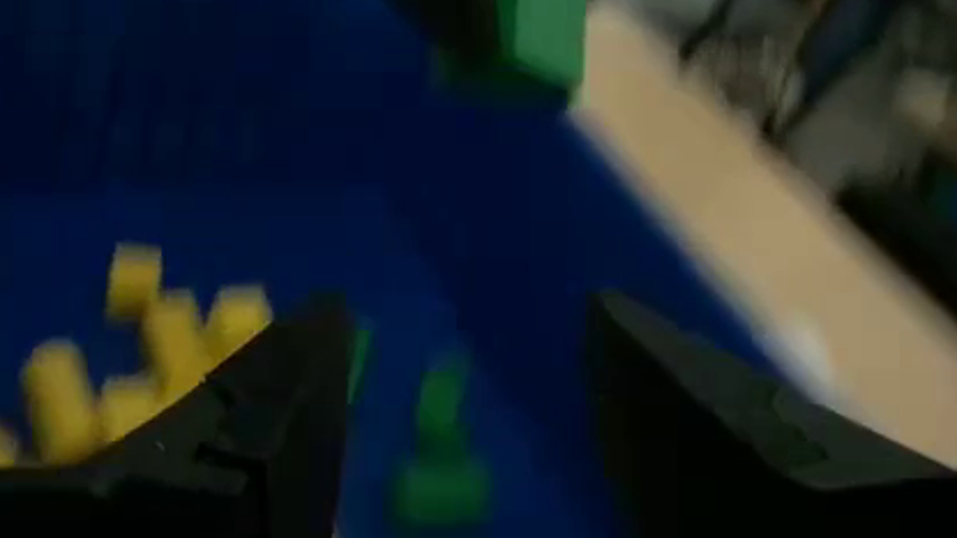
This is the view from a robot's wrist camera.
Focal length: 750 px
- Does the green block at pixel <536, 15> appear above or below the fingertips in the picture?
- above
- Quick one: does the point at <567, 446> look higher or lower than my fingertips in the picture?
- lower
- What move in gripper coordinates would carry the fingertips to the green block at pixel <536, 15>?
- right: 3.2 cm, up: 2.8 cm, forward: 12.7 cm
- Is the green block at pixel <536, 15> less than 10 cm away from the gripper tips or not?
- nope
